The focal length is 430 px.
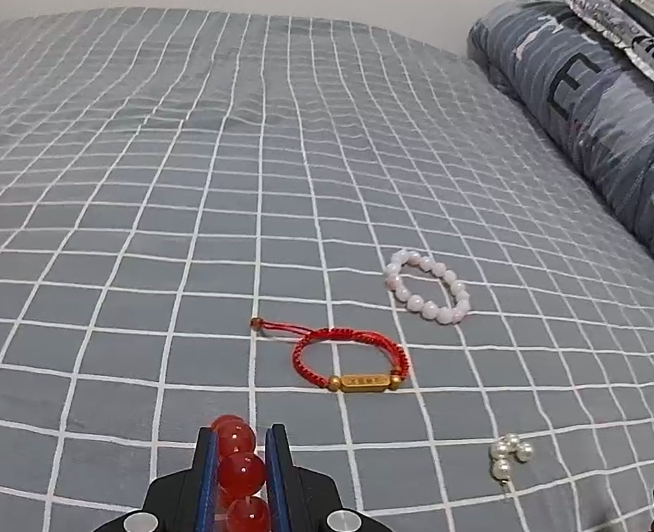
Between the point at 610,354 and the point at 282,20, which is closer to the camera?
the point at 610,354

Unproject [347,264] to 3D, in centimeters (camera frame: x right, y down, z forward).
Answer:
(1.6, -0.1, 34.0)

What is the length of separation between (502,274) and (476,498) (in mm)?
233

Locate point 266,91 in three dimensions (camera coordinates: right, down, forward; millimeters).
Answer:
(-86, -285, 657)

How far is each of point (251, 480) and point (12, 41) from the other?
3.498 feet

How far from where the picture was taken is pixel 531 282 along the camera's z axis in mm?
393

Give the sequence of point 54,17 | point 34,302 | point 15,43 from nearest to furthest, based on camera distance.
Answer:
point 34,302 < point 15,43 < point 54,17

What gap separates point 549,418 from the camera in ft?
0.862

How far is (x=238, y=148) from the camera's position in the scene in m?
0.477

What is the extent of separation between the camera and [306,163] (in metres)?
0.479

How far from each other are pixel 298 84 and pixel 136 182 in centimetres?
43.0

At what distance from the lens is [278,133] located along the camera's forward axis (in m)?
0.536

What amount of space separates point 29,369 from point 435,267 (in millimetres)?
308

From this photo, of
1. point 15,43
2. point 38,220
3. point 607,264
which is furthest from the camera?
point 15,43

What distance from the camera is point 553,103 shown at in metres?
0.787

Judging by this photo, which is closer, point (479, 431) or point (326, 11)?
point (479, 431)

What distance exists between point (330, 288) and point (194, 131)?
1.002 feet

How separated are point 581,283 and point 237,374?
0.393m

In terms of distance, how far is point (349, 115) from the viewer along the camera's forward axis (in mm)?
648

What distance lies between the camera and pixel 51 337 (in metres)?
0.217

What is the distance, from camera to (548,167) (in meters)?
0.736

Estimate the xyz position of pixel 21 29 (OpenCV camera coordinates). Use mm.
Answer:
(-674, -620, 737)
